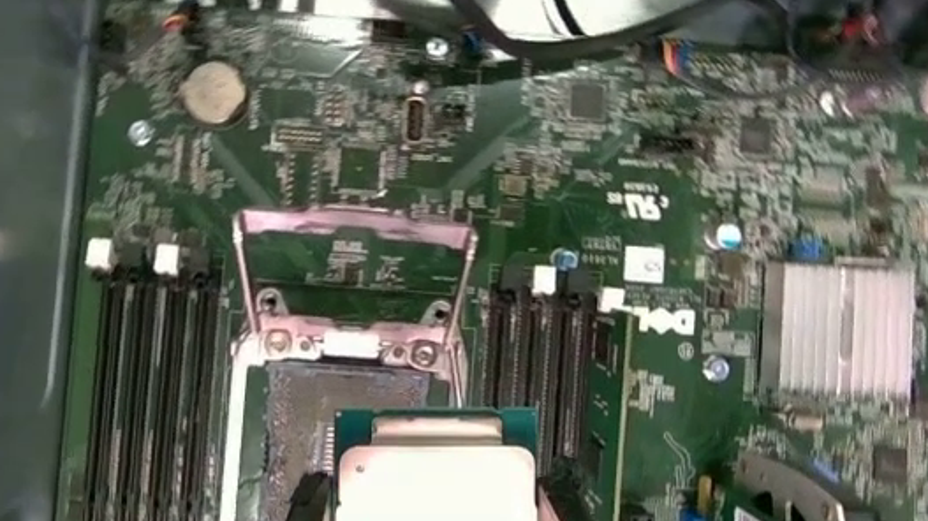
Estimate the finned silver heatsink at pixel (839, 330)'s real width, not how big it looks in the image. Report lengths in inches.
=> 1.9 in
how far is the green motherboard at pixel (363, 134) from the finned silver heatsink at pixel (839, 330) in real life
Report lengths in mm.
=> 166 mm
